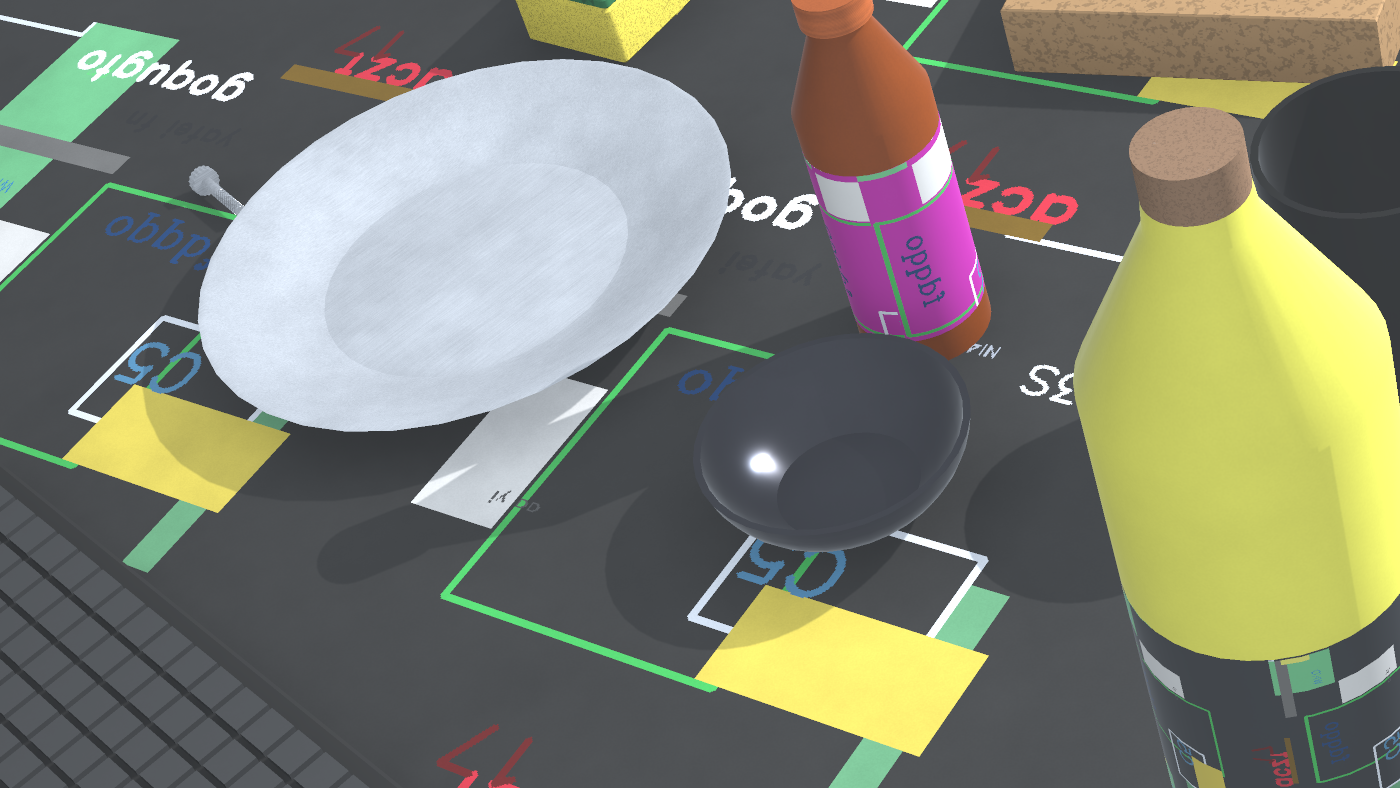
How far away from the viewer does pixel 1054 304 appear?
1.163 m

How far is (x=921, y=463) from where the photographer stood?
1.109 metres

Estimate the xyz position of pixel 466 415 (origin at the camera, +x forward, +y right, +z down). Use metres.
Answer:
(1.176, -0.099, 0.009)

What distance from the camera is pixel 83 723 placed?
1.113m

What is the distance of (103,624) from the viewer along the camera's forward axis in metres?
1.158

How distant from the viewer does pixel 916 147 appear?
1089mm

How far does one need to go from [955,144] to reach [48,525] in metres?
0.439

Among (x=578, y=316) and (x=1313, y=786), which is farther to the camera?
(x=578, y=316)

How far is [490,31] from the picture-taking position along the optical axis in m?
1.434

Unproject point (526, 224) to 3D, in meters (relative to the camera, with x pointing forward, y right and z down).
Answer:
(1.298, -0.081, -0.079)

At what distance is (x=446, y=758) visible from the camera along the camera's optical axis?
3.506 ft

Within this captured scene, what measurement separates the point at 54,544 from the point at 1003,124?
462mm

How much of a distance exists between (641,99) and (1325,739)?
1.956ft

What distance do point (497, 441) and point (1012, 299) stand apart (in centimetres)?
22.9

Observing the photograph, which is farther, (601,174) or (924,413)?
(601,174)

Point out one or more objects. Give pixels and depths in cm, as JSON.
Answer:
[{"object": "plate", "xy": [464, 245], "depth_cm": 129.9}, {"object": "bolt", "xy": [210, 185], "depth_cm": 138.3}]

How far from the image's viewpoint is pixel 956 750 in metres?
1.003

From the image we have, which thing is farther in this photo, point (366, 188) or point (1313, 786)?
point (366, 188)
